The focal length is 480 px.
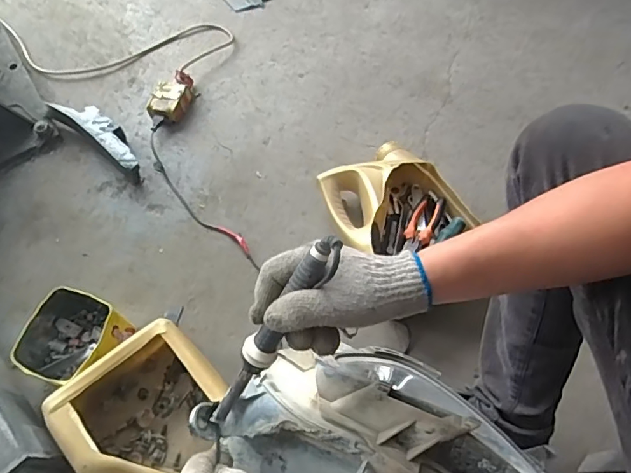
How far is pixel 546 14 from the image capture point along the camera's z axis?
3.861 ft

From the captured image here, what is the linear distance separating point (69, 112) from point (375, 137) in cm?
63.5

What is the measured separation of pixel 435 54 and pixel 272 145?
1.512 ft

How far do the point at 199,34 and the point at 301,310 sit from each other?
40.42 inches

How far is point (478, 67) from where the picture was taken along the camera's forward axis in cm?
109.9

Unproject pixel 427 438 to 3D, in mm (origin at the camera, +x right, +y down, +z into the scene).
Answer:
(100, 179, 426)

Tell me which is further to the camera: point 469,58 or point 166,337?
point 469,58

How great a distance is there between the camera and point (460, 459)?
43.3 cm

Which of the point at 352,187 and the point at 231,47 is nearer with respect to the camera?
the point at 352,187

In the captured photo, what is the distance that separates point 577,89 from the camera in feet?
3.45

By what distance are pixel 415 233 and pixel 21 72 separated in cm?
99.6

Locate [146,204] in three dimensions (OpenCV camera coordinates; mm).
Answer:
(-329, -63, 935)

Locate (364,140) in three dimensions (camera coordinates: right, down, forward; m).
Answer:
(0.102, -0.199, 0.996)

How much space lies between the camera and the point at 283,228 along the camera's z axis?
35.22 inches

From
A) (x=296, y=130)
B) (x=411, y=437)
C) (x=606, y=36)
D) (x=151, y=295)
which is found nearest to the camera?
(x=411, y=437)

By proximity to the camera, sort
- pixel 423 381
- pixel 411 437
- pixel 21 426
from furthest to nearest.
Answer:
pixel 21 426
pixel 423 381
pixel 411 437

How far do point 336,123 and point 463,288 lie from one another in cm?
69.6

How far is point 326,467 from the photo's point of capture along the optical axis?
1.506 ft

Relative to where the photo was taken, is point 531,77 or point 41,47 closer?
point 531,77

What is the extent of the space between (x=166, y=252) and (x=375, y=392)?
21.98 inches

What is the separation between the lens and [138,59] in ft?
3.80

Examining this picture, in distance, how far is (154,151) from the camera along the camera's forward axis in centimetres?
99.9

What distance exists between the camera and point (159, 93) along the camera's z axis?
1.03 meters
